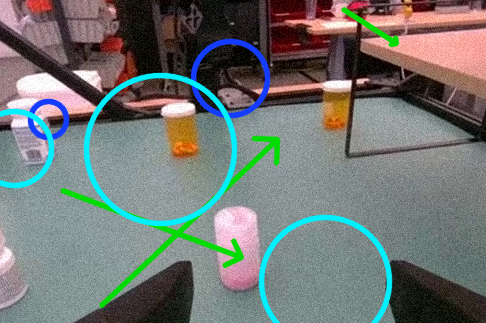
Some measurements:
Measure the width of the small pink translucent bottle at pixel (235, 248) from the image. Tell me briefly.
The small pink translucent bottle at pixel (235, 248): about 32 millimeters.
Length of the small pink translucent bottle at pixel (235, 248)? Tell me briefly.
Roughly 67 millimeters at its longest.
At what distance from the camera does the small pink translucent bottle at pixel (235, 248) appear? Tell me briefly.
281 millimeters or so.
